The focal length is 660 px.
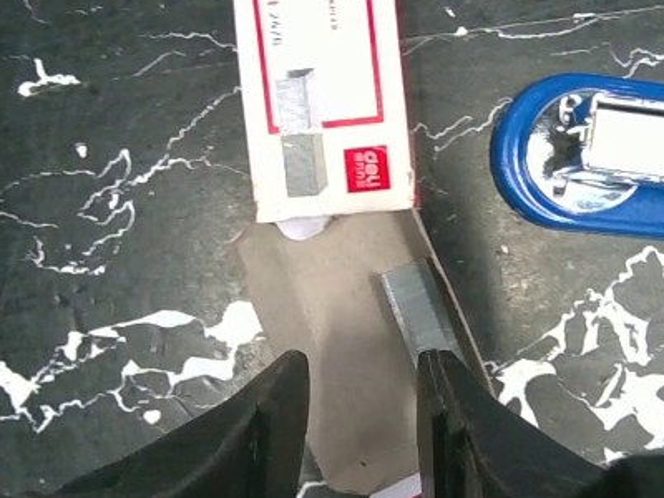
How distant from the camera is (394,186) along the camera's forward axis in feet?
0.49

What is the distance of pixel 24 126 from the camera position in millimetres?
180

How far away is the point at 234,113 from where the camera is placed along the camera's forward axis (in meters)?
0.17

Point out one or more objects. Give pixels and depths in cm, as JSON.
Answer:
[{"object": "staples", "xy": [317, 63], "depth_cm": 15.0}]

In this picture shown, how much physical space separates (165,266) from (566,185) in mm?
104

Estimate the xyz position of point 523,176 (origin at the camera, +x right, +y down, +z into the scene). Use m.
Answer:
(0.045, -0.017, 0.152)

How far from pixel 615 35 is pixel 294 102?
0.08 meters

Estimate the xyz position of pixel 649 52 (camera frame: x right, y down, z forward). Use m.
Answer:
(0.077, -0.048, 0.154)

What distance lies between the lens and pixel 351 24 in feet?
0.49

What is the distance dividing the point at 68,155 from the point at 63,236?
0.070 feet

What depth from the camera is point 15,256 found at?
0.18 metres

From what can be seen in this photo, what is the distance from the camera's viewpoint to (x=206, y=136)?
172 mm

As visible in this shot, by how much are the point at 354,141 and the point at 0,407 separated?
0.12m

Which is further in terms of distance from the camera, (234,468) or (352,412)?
(352,412)

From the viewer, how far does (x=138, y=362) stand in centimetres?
17.8

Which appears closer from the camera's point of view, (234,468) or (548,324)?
(234,468)

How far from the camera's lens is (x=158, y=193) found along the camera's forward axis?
0.17 meters
